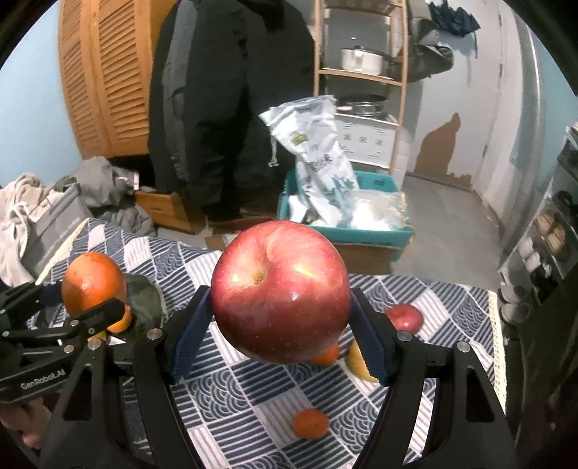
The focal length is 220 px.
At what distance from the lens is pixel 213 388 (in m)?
0.256

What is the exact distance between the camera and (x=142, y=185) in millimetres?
971

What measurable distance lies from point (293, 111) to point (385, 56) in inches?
19.36

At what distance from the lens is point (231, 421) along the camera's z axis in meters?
0.217

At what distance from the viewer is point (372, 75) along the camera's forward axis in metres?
0.531

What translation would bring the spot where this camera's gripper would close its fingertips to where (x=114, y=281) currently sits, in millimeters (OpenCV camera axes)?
(-129, 1, 6)

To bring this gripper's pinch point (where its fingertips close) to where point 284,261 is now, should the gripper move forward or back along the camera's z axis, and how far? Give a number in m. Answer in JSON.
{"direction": "back", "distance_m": 0.035}

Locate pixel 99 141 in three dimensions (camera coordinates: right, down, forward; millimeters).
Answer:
(-876, -446, 751)

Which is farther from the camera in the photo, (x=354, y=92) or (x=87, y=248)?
(x=354, y=92)

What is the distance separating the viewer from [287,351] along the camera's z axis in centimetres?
8.7

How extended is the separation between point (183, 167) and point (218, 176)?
12.1 cm

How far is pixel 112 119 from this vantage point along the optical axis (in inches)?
25.90

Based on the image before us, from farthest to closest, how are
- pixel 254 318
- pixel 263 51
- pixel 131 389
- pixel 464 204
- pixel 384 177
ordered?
pixel 464 204, pixel 384 177, pixel 263 51, pixel 131 389, pixel 254 318

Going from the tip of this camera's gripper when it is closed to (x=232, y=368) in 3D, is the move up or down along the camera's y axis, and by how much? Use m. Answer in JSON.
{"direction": "down", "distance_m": 0.165}

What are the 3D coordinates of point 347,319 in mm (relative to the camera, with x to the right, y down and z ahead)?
(33, 41, 98)

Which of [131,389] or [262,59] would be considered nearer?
[131,389]

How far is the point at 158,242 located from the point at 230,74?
18.06 inches

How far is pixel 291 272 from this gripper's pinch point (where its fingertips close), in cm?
4.4

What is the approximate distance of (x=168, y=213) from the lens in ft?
3.095

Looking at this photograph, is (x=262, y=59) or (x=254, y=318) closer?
(x=254, y=318)

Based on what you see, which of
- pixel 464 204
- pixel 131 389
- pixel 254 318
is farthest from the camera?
pixel 464 204

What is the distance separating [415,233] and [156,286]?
1.149m

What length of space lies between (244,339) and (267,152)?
1.934ft

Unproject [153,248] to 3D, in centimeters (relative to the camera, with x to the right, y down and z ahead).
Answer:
(-28.8, 3.5, 45.2)

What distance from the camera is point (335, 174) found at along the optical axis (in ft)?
1.983

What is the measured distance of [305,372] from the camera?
287mm

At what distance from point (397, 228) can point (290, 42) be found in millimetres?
662
